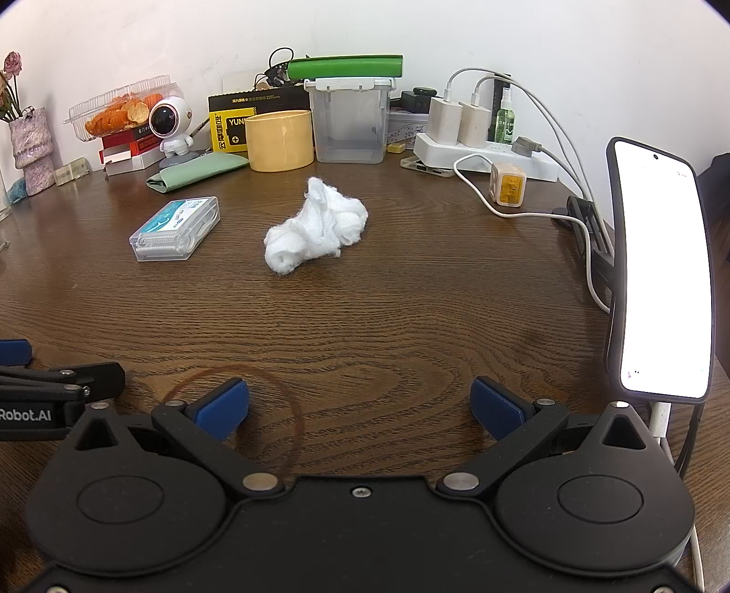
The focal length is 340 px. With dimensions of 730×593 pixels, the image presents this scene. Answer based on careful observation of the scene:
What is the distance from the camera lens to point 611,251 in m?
0.23

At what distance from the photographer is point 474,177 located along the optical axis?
0.42 m

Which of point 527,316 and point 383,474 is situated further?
point 527,316

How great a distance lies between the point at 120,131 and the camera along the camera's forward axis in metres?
0.46

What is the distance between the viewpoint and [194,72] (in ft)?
1.69

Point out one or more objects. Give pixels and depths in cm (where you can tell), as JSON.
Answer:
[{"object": "lit phone", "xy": [662, 273]}, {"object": "clear lidded bin", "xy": [351, 120]}, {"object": "yellow cup", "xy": [279, 140], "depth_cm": 40.6}, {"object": "crumpled white wipe", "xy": [317, 226], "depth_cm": 22.4}]

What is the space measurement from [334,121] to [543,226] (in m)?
0.30

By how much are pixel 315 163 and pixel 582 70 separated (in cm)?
55.2

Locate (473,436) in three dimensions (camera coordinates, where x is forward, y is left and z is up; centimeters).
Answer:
(13.5, -4.8, -6.1)

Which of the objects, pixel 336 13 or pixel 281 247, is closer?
pixel 281 247

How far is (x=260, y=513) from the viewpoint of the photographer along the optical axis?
43 millimetres

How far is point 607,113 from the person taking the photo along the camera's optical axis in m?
0.49

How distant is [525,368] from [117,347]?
241mm

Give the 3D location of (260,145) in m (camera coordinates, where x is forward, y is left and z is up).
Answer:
(0.410, 0.140, 0.203)

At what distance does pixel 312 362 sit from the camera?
0.17 meters

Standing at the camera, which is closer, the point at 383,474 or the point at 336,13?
the point at 383,474

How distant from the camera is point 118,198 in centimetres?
40.3

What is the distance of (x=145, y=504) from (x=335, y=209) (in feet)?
0.75
